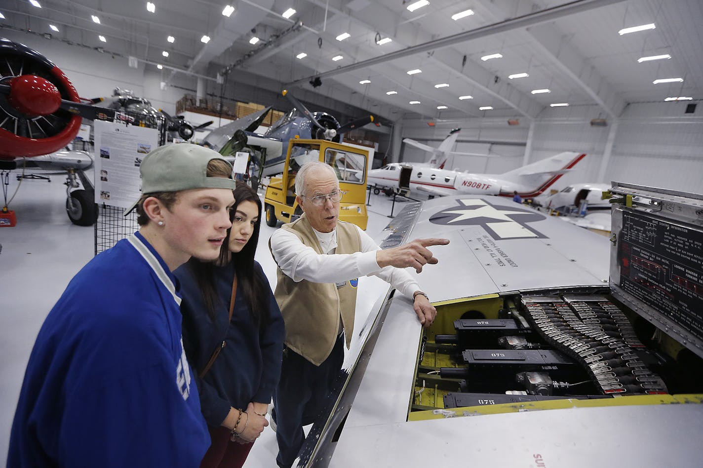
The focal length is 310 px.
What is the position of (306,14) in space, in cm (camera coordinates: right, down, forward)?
(-172, -836, 1174)

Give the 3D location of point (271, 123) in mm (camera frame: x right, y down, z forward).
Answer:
(-5170, -7143, 19906)

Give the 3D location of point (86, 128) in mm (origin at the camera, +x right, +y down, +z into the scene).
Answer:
(-11028, -4380, 12836)

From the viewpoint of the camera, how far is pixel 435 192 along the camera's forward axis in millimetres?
13016

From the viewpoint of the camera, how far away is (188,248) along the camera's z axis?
82cm

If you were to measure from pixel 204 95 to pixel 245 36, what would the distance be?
6.33m

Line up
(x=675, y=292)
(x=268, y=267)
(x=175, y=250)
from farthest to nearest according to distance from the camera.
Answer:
1. (x=268, y=267)
2. (x=675, y=292)
3. (x=175, y=250)

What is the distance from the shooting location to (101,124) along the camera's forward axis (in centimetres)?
274

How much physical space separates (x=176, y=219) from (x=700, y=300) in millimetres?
1810

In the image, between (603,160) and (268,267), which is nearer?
(268,267)

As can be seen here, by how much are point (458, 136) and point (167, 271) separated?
23.1 m

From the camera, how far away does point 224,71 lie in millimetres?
19625

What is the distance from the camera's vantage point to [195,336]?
1026 mm

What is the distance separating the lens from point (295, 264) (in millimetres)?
1347

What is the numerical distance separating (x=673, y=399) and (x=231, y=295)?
1.60 meters

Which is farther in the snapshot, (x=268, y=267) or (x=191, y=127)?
(x=191, y=127)

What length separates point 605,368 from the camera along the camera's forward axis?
136 cm

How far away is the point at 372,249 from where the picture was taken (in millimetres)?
1845

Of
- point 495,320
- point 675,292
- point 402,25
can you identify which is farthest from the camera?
point 402,25

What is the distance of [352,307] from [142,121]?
3.12m

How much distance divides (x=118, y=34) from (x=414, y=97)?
17758 millimetres

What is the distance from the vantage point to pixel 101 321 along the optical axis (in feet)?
2.02

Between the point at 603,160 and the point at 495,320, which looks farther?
the point at 603,160
